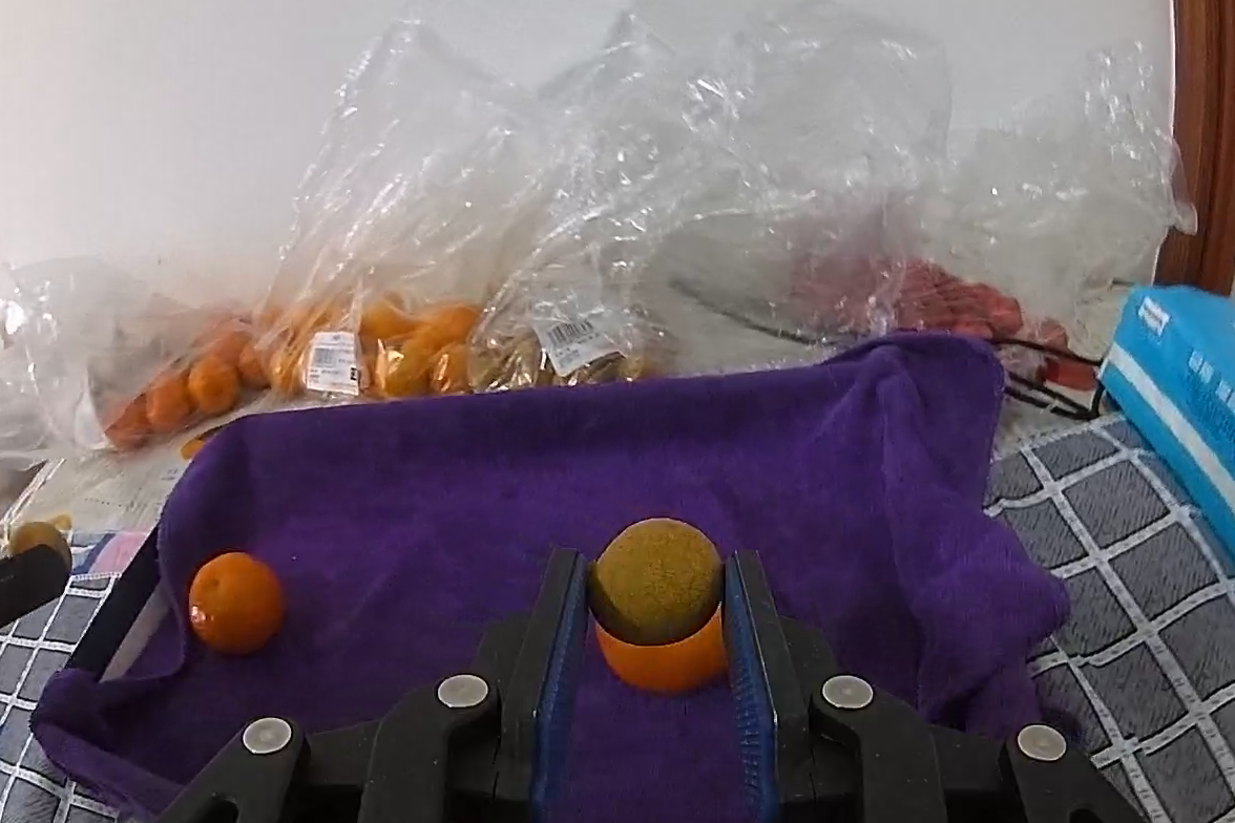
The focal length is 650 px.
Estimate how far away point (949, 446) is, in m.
0.25
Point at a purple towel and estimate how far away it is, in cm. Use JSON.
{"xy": [412, 522], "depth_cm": 26.7}
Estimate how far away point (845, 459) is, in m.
0.25
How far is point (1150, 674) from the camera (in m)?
0.15
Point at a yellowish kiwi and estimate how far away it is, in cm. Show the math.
Position in the image: (656, 583)
Edges: (655, 519), (655, 645)
Apparent size = 645 - 519 = 126 px
True size ~ 2.3 cm
Depth = focal length * true size / apparent size = 650 * 2.3 / 126 = 11.9 cm
